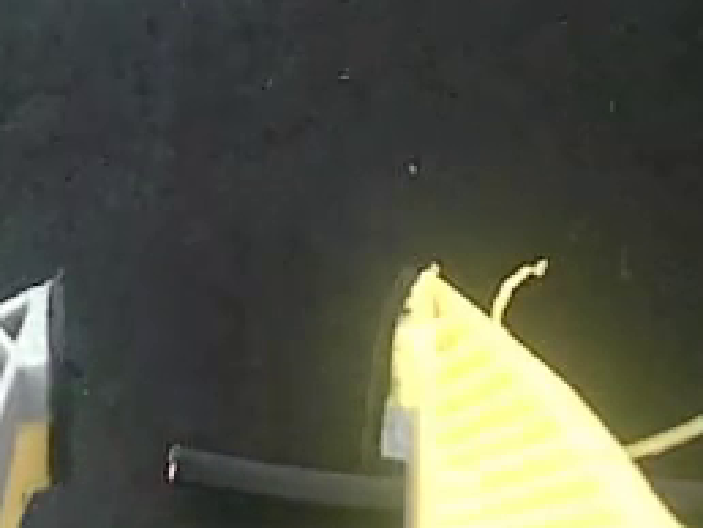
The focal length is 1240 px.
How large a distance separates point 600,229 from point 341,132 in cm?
4.1

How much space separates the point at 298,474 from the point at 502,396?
0.061 m

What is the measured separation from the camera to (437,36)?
7.59 inches

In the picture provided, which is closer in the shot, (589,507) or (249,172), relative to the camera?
(589,507)

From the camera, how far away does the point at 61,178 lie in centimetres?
17.5

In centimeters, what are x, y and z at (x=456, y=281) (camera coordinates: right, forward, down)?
(1.5, 18.4, 0.2)

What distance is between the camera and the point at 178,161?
17.9cm

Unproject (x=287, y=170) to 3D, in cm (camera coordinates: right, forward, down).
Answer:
(-0.9, 18.3, -1.4)

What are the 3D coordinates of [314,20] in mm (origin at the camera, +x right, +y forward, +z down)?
(-5, 189, -37)

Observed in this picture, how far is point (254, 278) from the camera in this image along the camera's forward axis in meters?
0.178

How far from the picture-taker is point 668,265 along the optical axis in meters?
0.193

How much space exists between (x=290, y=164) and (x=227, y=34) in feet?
0.074

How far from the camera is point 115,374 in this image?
17.1 cm

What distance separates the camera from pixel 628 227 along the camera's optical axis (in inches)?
7.58

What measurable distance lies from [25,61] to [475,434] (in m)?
0.097

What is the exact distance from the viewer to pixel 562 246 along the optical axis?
18.9 cm

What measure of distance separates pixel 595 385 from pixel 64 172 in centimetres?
8.2

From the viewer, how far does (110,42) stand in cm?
18.1

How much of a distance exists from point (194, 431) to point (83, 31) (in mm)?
61
